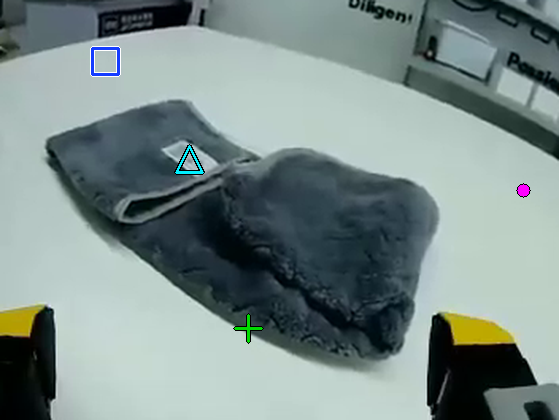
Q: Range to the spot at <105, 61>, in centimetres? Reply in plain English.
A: It's about 59.1 cm away.
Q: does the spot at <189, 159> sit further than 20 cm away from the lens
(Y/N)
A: Y
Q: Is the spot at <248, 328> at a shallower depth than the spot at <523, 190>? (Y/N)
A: Y
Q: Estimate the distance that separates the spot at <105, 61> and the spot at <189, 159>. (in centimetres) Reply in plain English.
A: Looks like 47.6 cm.
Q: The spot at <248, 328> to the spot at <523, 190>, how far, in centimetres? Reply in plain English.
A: Looks like 54.3 cm.
